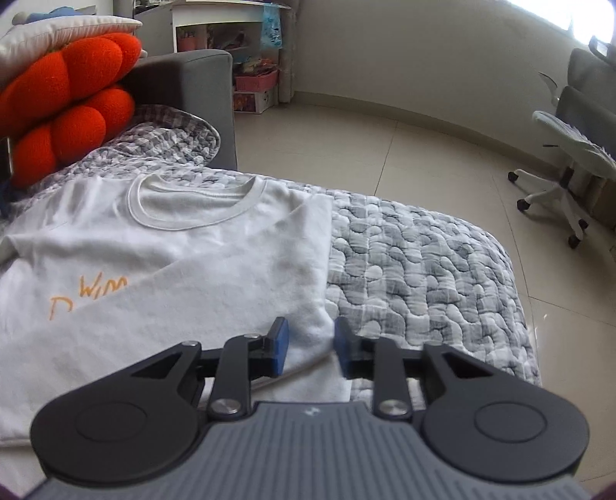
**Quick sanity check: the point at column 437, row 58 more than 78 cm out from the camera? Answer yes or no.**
yes

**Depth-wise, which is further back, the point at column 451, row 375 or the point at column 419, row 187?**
the point at column 419, row 187

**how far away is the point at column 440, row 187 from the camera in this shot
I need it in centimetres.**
116.1 cm

